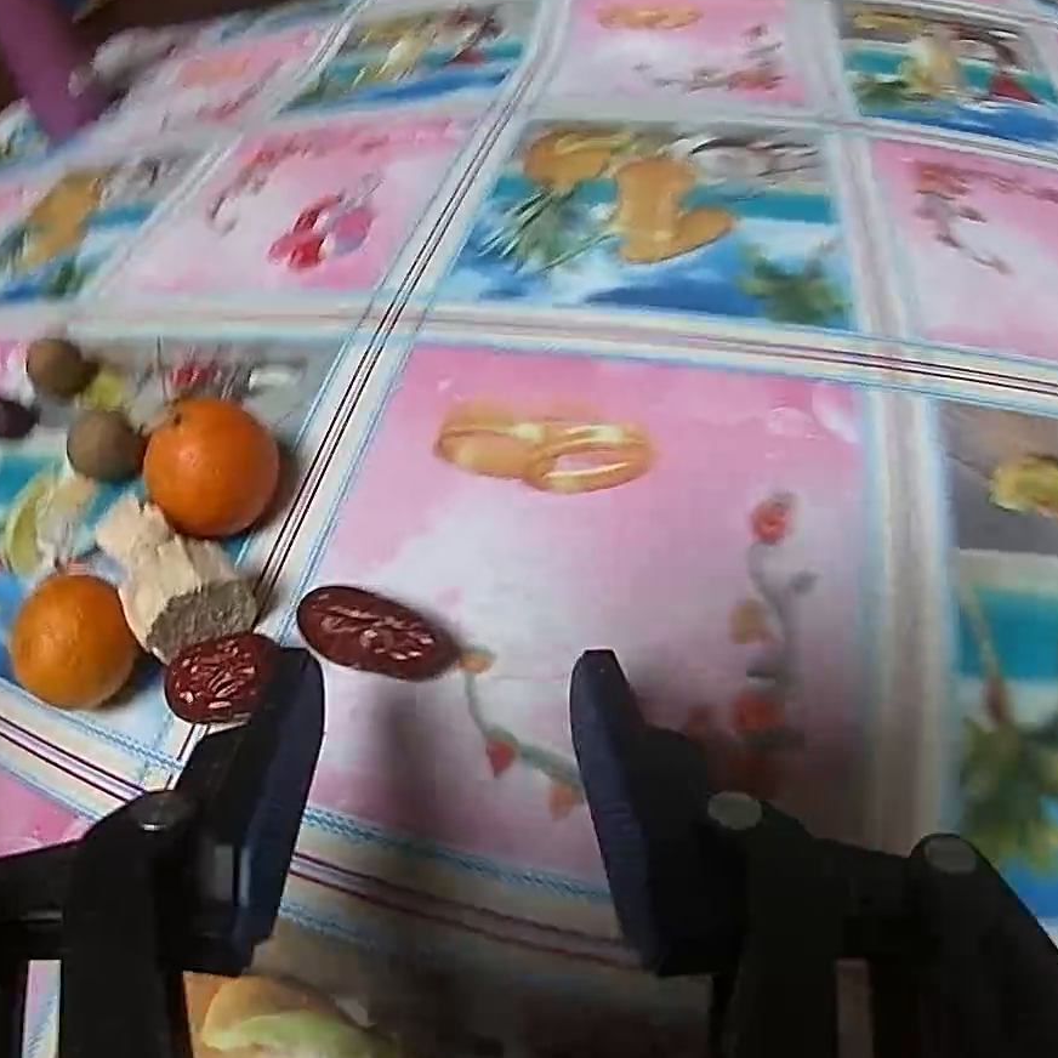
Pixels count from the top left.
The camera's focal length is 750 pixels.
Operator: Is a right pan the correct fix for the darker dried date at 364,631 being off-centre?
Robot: No
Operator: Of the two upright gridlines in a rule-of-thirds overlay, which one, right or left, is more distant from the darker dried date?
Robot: Right
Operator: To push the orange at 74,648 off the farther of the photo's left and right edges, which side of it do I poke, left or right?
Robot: Left
